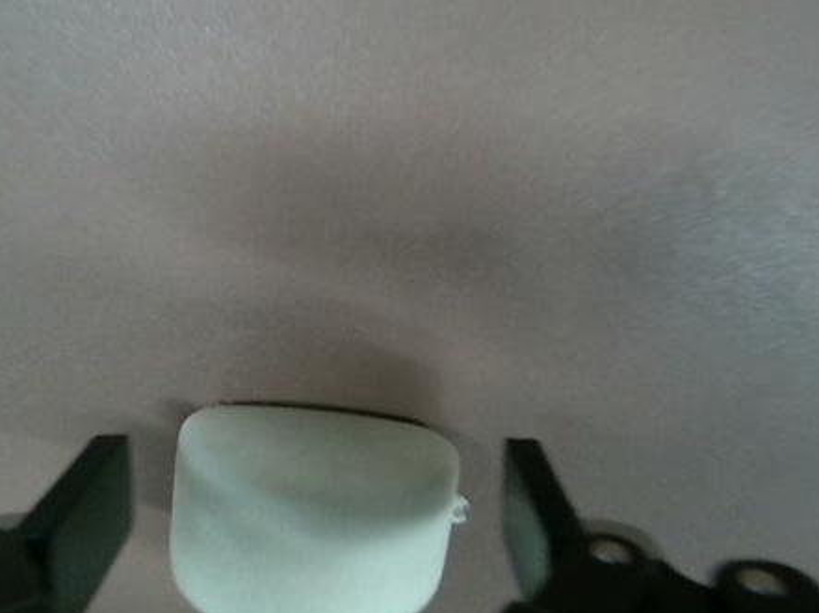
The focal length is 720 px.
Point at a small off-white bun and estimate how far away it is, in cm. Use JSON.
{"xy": [314, 521], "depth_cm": 13.8}
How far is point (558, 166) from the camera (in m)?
0.17
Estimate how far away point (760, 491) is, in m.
0.18
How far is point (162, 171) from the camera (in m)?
0.16
